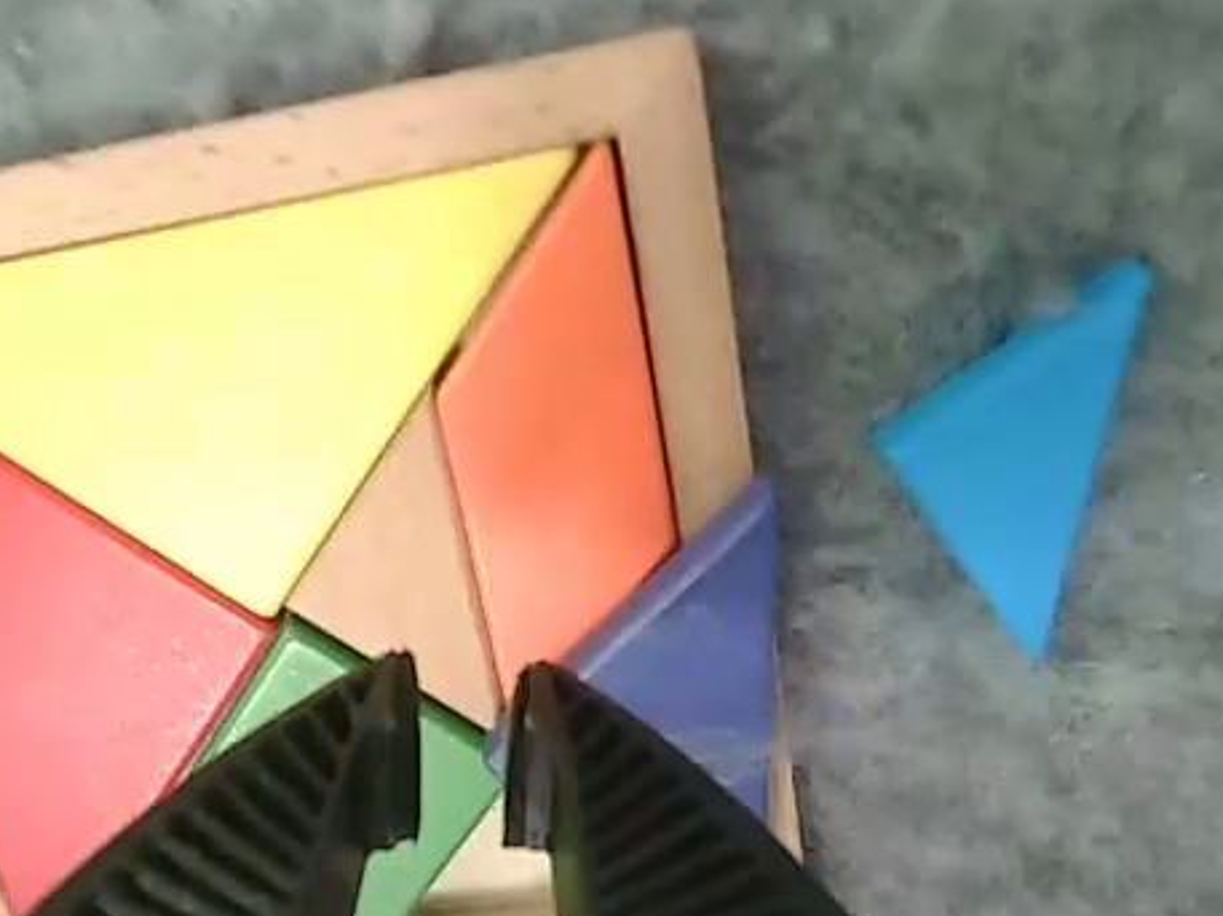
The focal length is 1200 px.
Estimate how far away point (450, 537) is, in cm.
15.3
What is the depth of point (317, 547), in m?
0.156
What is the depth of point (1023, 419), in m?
0.142
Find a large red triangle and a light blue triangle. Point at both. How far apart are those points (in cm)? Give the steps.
Large red triangle: at (78, 665), depth ≈ 16.4 cm
Light blue triangle: at (994, 453), depth ≈ 14.4 cm
Offset across the image ≈ 11.9 cm
Depth offset = 16.4 - 14.4 = 2.0 cm
Distance = √(offset across the image² + depth offset²) = √(11.9² + 2.0²) = 12.1 cm
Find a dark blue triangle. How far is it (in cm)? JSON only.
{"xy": [686, 652], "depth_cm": 15.3}
